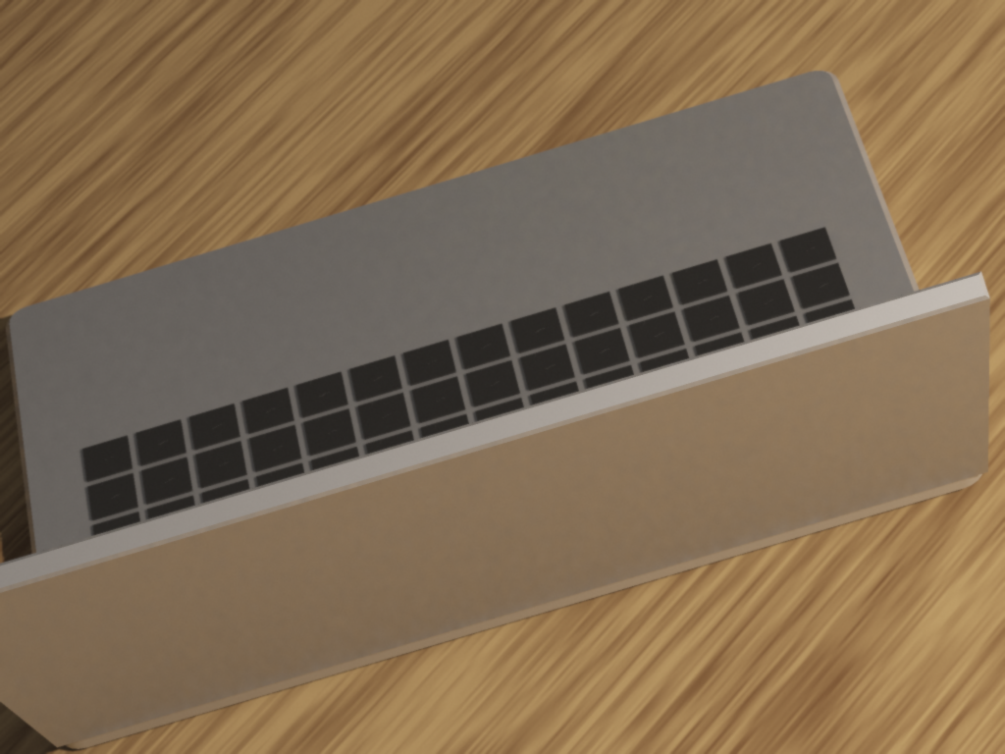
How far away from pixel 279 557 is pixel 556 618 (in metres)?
0.161

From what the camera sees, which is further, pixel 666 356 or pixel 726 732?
pixel 666 356

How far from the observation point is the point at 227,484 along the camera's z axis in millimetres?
1310

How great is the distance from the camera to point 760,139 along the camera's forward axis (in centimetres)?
136.9

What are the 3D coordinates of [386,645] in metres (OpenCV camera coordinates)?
(-0.037, 0.085, 1.240)

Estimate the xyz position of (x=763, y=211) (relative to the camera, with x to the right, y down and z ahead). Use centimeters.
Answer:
(8.9, -5.6, 134.3)

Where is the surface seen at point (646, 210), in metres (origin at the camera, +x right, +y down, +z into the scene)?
(0.050, -0.057, 1.357)

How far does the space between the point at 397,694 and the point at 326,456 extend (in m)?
0.102

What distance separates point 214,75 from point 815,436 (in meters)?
0.420

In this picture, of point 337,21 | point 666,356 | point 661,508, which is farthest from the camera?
point 337,21

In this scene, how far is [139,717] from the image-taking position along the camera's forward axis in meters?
1.242

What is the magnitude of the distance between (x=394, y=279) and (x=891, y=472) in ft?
0.755

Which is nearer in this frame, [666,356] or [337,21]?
[666,356]

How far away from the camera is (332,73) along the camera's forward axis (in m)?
1.472

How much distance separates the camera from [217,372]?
1.350 metres

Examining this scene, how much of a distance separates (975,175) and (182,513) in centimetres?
39.0

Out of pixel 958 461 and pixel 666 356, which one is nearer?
pixel 958 461

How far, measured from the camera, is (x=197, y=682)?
122.0 cm

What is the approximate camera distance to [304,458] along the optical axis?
130.9 centimetres

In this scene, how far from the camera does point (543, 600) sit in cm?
124.0

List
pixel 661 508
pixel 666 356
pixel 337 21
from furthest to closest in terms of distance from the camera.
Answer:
pixel 337 21, pixel 666 356, pixel 661 508

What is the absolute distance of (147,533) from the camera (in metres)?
1.067

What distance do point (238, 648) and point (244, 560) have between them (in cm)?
9.6
